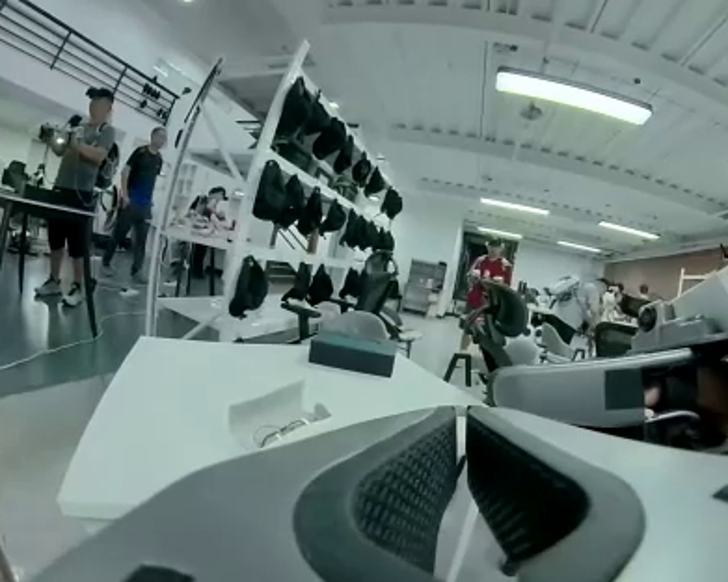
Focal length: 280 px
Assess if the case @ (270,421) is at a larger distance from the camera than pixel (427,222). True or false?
False.
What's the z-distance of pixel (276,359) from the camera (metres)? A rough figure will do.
About 0.8 meters from the camera.
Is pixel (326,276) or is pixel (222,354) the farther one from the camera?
Pixel (326,276) is further away.
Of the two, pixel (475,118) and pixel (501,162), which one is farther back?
Probably pixel (501,162).
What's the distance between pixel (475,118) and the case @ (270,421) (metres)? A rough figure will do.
About 3.4 meters apart.
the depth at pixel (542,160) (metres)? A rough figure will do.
The camera is 2.8 meters from pixel (542,160).
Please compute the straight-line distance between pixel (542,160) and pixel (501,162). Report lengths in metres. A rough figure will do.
Approximately 0.6 meters.
